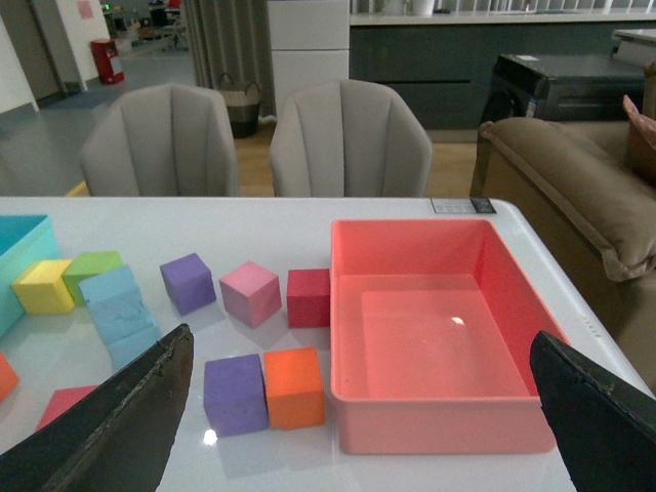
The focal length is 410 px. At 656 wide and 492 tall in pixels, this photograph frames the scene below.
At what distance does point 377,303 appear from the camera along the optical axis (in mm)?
623

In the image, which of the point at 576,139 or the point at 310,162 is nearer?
the point at 310,162

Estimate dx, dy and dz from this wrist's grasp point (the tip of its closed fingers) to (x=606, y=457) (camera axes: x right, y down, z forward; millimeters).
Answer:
(44, 16, -24)

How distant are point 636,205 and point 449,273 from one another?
637mm

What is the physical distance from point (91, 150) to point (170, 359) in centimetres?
128.7

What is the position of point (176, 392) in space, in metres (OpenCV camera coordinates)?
(-0.033, 0.031, 0.090)

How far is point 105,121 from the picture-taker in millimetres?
1176

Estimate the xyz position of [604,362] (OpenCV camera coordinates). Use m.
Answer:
(0.362, 0.147, 0.531)

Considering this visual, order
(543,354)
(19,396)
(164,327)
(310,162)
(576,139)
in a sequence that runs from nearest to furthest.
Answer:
(543,354) → (19,396) → (164,327) → (310,162) → (576,139)

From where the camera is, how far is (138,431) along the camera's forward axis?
0.076 meters

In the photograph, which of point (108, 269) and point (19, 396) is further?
point (108, 269)

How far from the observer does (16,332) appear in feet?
1.911

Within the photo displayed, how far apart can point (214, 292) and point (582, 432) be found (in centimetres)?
58.9

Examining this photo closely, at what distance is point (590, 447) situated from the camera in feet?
0.261

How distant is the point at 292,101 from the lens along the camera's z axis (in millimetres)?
1118

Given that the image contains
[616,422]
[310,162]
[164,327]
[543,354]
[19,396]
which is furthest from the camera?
[310,162]

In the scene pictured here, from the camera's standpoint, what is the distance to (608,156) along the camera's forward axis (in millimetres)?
1277

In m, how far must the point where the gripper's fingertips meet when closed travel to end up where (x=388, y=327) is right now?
0.494

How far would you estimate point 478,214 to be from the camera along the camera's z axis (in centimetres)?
87.0

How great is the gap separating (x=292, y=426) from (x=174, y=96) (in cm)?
104.5

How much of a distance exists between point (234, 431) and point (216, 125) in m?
0.905

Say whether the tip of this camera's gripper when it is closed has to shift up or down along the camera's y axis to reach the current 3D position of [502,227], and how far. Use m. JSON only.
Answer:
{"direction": "up", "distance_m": 0.071}

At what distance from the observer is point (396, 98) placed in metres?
1.118

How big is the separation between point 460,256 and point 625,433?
0.610 metres

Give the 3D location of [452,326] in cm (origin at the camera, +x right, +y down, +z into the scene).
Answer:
(17.7, 10.8, 58.0)

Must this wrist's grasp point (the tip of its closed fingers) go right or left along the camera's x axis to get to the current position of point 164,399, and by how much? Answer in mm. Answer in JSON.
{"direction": "left", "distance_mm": 42}

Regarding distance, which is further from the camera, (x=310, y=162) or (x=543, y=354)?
(x=310, y=162)
